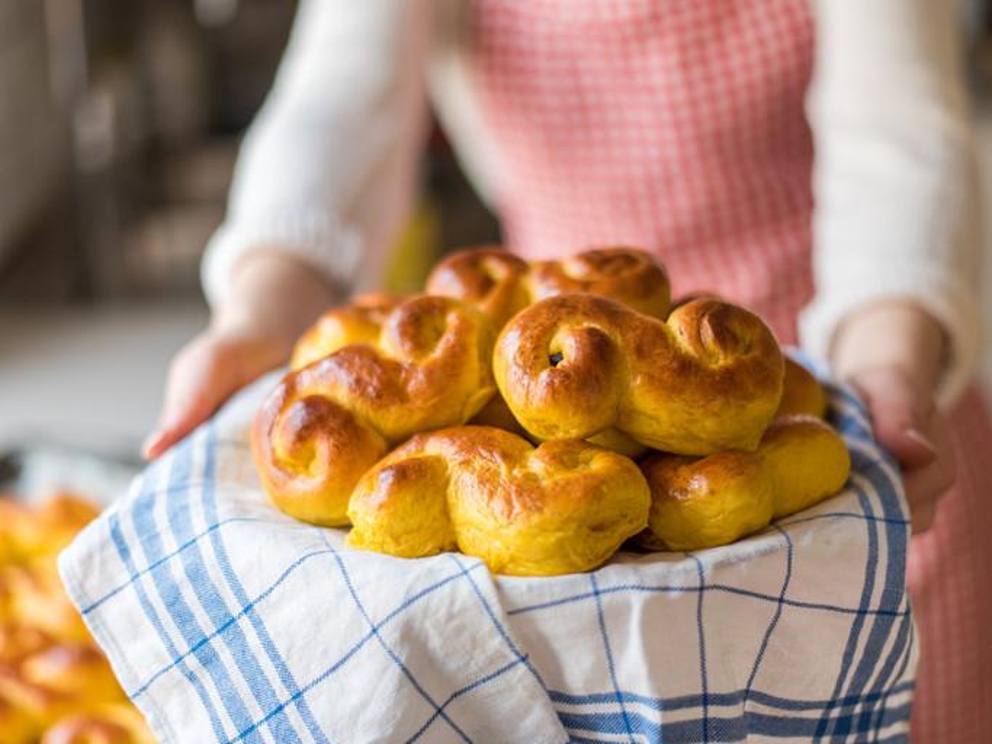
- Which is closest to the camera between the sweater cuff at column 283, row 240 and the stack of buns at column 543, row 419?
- The stack of buns.
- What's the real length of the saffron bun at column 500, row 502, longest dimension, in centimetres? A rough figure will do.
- 10cm.
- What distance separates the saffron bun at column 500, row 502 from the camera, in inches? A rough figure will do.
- 26in.
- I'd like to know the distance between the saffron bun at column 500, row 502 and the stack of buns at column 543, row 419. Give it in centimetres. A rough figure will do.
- 3cm.
